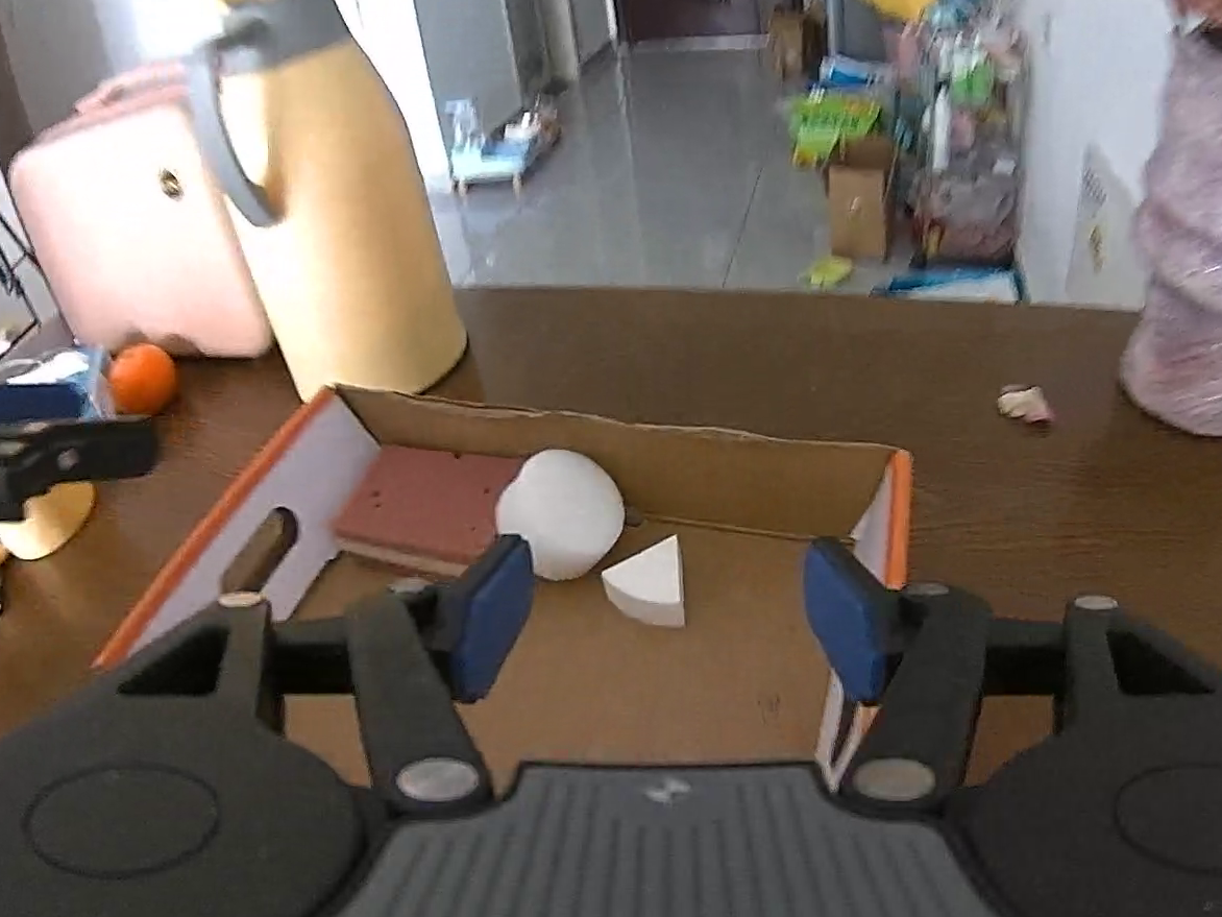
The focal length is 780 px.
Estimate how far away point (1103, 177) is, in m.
1.175
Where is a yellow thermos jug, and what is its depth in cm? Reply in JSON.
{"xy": [306, 145], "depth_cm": 42.4}
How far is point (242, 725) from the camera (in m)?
0.062
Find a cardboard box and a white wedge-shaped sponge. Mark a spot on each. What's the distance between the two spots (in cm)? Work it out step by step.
Cardboard box: at (862, 169), depth: about 204.8 cm
White wedge-shaped sponge: at (642, 588), depth: about 35.8 cm
Difference in the image plane: about 84.0 cm
Depth difference = 204.8 - 35.8 = 169.0 cm
Total distance = sqrt(difference in the image plane^2 + depth difference^2) = sqrt(84.0^2 + 169.0^2) = 188.7 cm
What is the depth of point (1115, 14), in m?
1.083
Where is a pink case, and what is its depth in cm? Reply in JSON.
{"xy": [121, 207], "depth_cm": 51.3}
